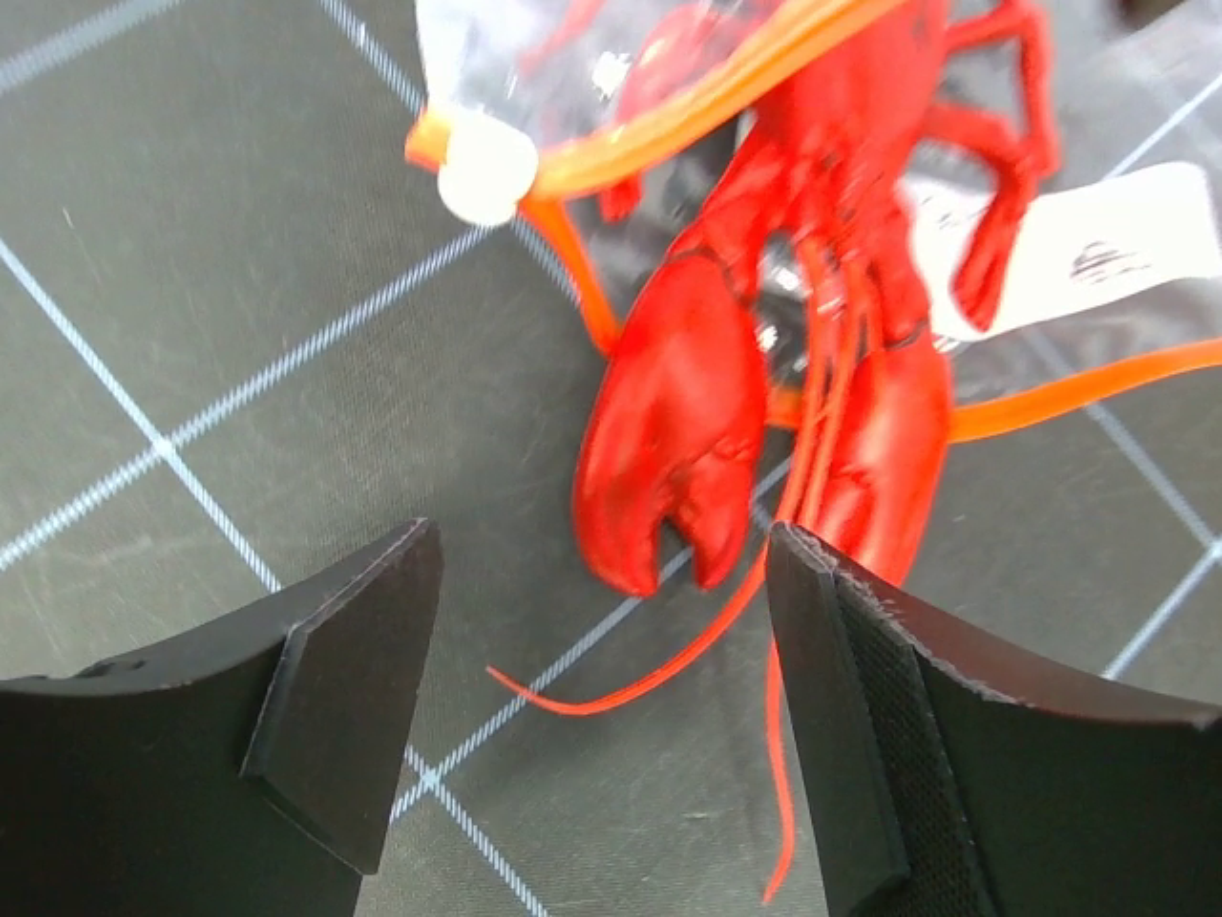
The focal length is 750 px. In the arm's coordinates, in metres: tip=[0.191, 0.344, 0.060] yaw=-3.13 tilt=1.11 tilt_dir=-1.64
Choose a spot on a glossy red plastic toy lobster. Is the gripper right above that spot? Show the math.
Glossy red plastic toy lobster: pixel (812, 176)
Going straight down, the gripper lands at: (573, 567)
Offset right in the picture ≈ 0.050 m
Offset up in the picture ≈ 0.089 m
Picture right, in the arm's axes = (cos(yaw), sin(yaw)) = (cos(-3.13), sin(-3.13)) = (-1.000, -0.012)
Picture up, in the arm's axes = (-sin(yaw), cos(yaw)) = (0.012, -1.000)
Move = offset right · picture right + offset up · picture up = 0.050 · (-1.000, -0.012) + 0.089 · (0.012, -1.000) = (-0.049, -0.090) m
Target = tip + move = (0.191, 0.344) + (-0.049, -0.090) = (0.142, 0.254) m
Distance to move = √((-0.049)² + (-0.090)²) = 0.102 m
Lined up (within 0.02 m)? 0.102 ≥ 0.02, so no
